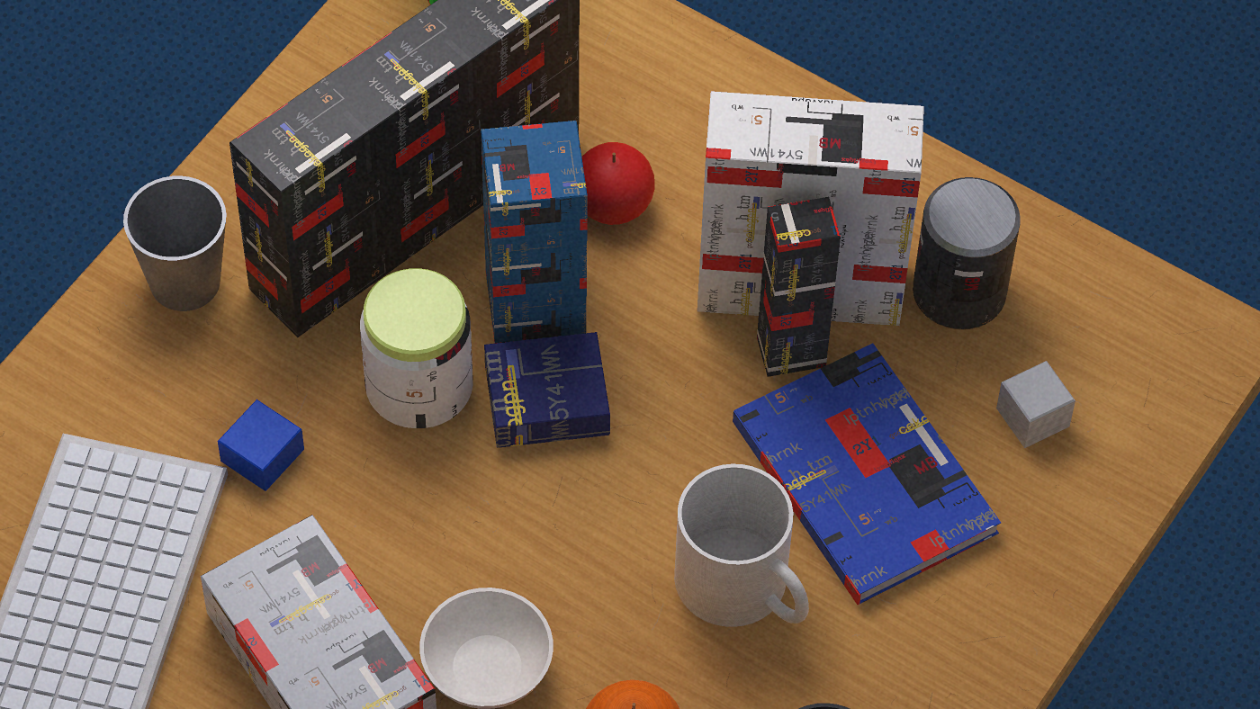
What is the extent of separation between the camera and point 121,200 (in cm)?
382.1

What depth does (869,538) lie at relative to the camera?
8.951ft

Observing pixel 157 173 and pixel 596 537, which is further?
pixel 157 173

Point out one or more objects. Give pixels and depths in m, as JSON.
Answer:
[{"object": "cube", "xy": [1035, 404], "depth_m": 2.765}, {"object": "block", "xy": [261, 444], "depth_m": 2.747}]

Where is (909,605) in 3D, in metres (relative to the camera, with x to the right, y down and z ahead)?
(0.209, 0.188, 2.717)

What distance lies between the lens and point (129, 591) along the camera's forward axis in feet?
8.853

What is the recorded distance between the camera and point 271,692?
2632 millimetres

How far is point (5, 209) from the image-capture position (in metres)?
3.813

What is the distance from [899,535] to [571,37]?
46.4 centimetres

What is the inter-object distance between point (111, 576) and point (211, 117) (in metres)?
1.251

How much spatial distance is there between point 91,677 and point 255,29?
1415mm

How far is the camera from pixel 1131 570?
2.738 meters

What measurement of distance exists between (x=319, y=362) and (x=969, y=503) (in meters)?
0.515

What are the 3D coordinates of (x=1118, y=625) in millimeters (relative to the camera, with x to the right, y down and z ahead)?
(479, 266, 3567)

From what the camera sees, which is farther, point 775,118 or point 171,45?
point 171,45

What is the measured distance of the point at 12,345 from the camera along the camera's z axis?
3.722 meters

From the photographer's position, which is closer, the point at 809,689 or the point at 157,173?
the point at 809,689

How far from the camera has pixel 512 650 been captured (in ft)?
8.819
